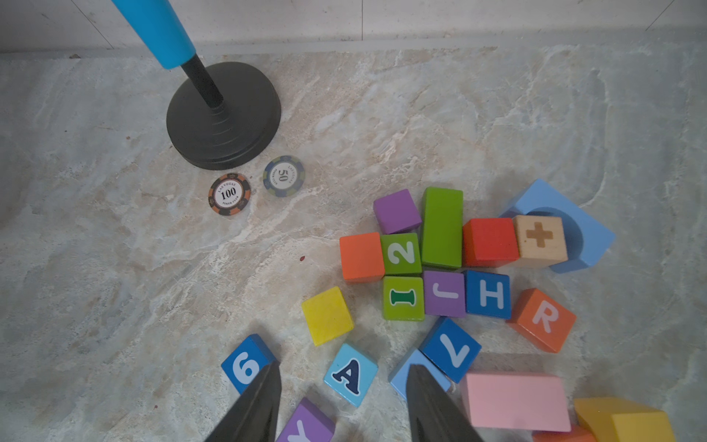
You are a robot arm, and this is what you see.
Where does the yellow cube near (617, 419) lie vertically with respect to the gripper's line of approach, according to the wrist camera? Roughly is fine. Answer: down by 7 cm
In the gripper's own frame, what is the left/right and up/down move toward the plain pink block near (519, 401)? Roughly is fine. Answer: right by 12 cm, then down by 8 cm
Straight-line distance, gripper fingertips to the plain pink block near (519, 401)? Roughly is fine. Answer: 14 cm
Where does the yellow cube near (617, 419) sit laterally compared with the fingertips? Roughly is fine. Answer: right by 16 cm
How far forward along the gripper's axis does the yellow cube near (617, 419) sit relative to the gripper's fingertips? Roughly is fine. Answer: 2 cm
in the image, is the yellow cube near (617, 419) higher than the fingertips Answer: no
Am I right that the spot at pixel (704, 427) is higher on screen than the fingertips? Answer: no
